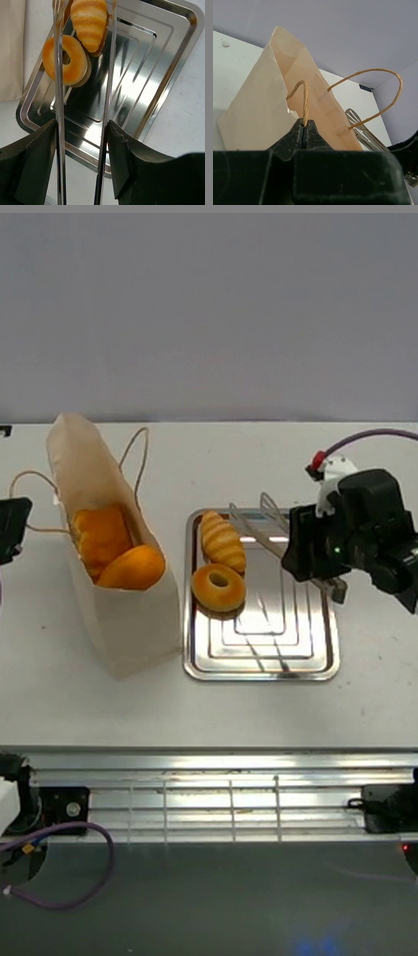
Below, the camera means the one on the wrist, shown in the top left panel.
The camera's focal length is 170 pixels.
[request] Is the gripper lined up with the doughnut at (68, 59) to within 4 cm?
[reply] No
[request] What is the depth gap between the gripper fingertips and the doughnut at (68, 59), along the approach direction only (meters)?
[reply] 0.182 m
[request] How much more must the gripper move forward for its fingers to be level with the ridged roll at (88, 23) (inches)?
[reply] 8.4 in
